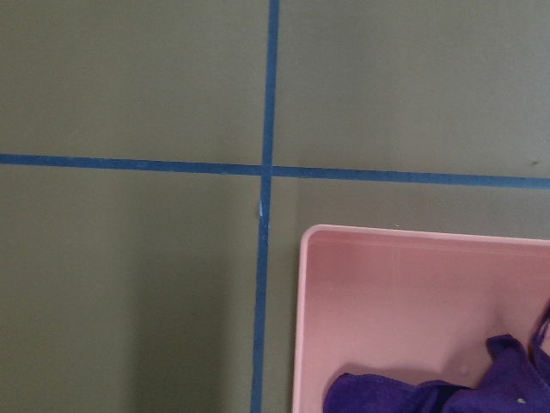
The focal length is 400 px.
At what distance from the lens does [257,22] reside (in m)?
0.399

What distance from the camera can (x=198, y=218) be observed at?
38.5cm

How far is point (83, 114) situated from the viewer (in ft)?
1.293

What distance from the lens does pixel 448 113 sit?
390mm

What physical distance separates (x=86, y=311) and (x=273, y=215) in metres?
0.201

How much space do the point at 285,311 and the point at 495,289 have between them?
0.200m

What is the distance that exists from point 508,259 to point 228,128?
29.7 cm

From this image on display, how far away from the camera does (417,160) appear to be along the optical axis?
0.387 m

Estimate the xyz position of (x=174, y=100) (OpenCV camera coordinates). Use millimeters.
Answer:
(-101, -104, 394)

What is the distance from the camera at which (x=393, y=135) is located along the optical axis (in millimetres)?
389

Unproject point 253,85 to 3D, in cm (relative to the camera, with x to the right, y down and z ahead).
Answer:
(-2.2, -11.9, 39.4)

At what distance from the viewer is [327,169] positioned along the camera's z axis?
1.271ft

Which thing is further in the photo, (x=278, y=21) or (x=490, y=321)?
(x=278, y=21)

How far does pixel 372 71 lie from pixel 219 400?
0.349 m

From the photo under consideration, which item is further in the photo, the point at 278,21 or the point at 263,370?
the point at 278,21

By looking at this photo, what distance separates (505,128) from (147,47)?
1.191ft

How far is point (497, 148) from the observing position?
0.387 meters

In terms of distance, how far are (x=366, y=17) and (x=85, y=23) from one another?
0.929ft

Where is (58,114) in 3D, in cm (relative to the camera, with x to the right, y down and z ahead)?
(-21.7, -9.0, 39.4)

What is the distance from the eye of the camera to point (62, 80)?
0.397m
